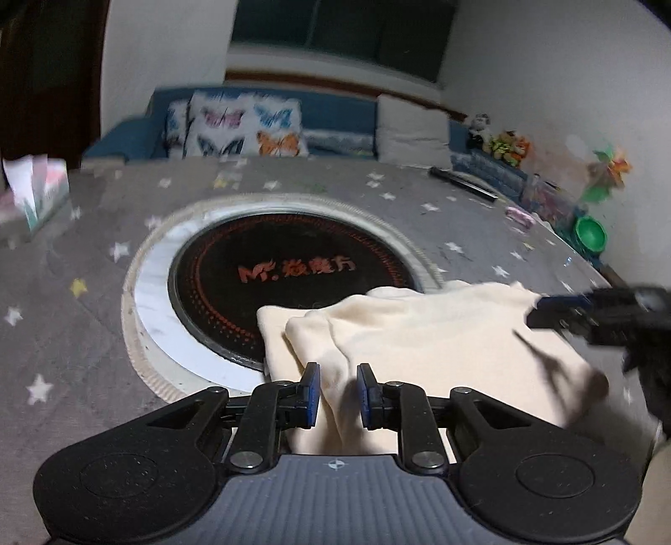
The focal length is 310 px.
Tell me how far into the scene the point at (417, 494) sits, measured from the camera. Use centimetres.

Looks like 5.0 centimetres.

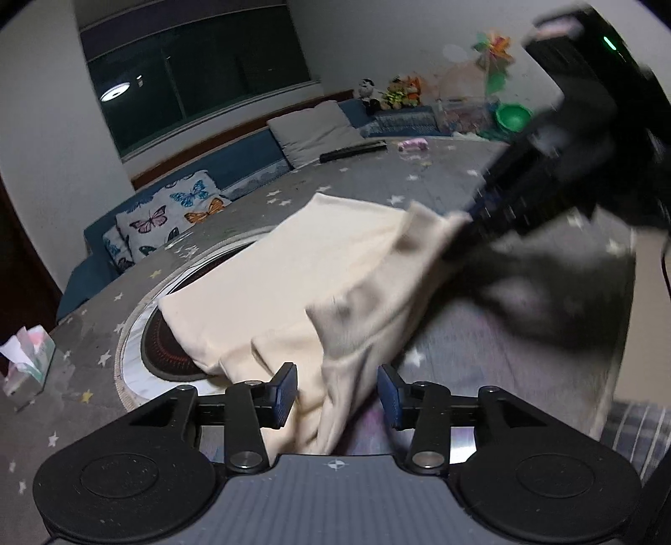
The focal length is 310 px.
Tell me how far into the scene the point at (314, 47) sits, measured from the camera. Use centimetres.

Looks like 229.9 centimetres.

